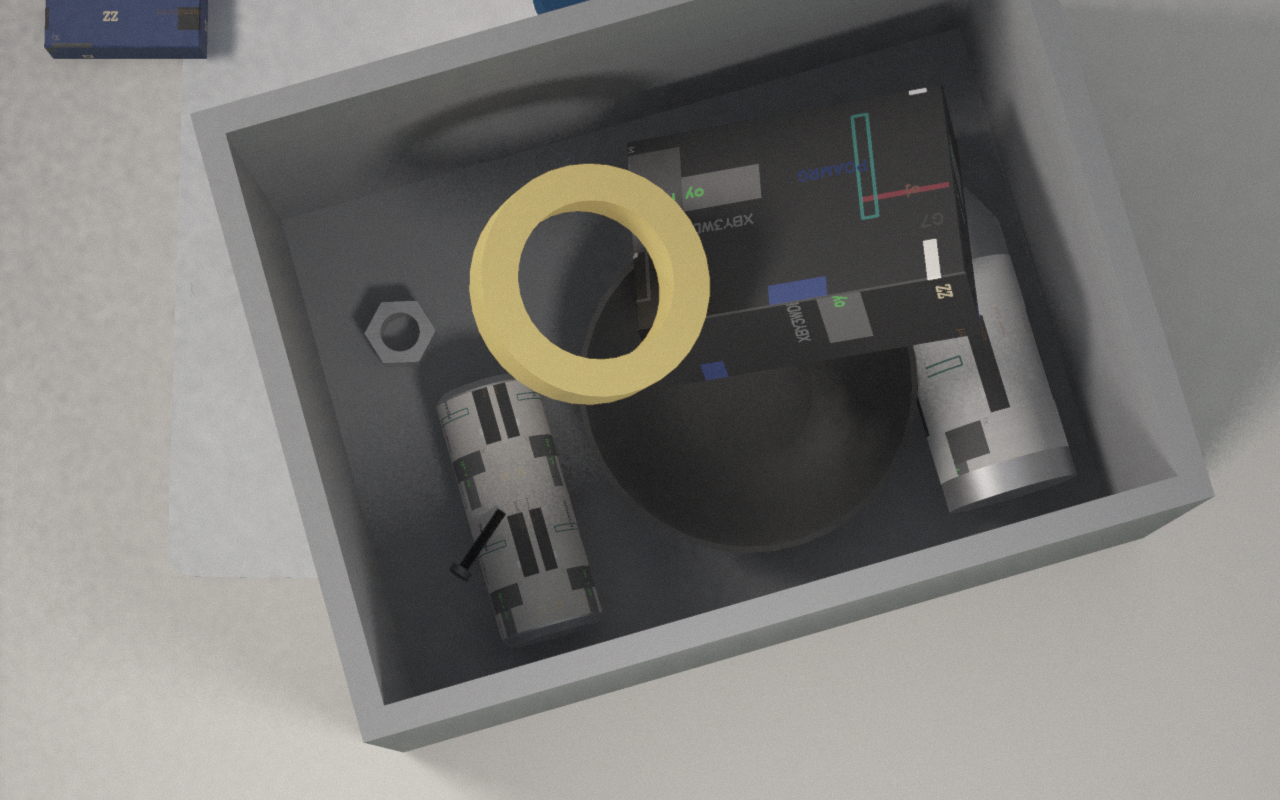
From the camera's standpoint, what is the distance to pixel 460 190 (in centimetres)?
168.5

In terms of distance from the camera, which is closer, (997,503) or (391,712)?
(391,712)

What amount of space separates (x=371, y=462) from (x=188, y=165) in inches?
7.37

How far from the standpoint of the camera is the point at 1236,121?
1.691 m

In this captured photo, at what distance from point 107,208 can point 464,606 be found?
0.285m

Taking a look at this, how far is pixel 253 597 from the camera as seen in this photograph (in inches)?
65.44

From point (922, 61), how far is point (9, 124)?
0.486m

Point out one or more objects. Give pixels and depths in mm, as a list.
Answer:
- can [533, 502]: 1612 mm

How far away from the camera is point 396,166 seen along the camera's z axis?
64.43 inches

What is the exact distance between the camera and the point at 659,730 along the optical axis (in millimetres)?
1651

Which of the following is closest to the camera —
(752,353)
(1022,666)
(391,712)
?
(391,712)

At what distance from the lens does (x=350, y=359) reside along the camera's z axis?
1674 millimetres

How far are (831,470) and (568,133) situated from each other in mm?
225

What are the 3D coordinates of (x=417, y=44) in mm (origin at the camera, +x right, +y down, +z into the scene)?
(-118, -189, 1699)

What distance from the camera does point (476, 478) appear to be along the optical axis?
1.618 m

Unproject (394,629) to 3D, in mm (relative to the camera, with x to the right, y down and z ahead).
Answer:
(-127, 118, 1648)

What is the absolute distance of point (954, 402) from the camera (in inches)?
63.23

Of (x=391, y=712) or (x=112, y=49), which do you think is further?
(x=112, y=49)
